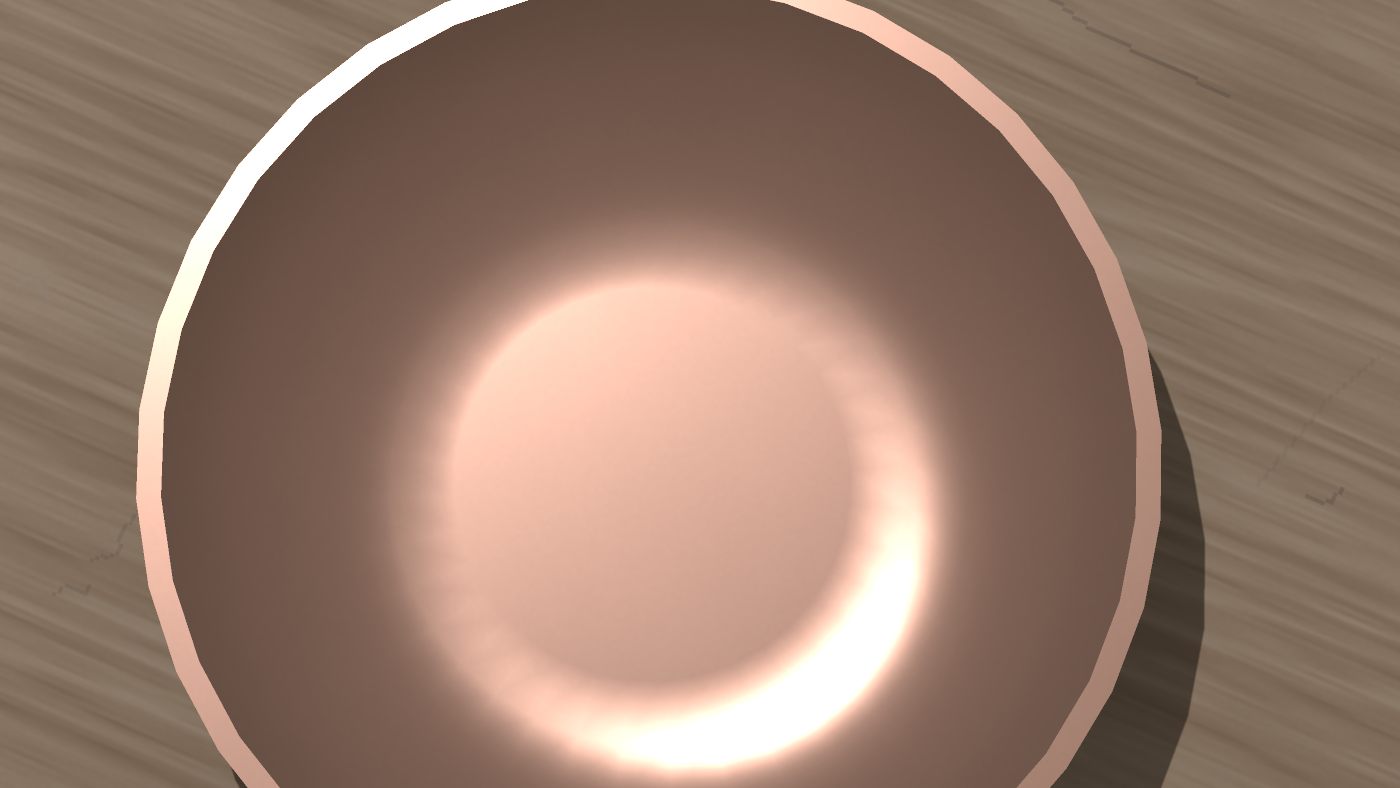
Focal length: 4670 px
What's the length of the vector from the bowl at (649,417) to the spot at pixel (987,700)? I need it in centimetres. -> 5.6
Checking: how far is the bowl at (649,417) from my camera right now? I need it in centimetres. -> 58.5
For the log: distance between the spot at pixel (510,157) and the spot at pixel (180,499)? I need it in centimetres. -> 6.1
At what distance from the camera does the spot at pixel (521,248) appear? I need it in centimetres. -> 58.7
What's the camera depth reading for the spot at pixel (180,499)? I need it in centimetres. -> 56.6
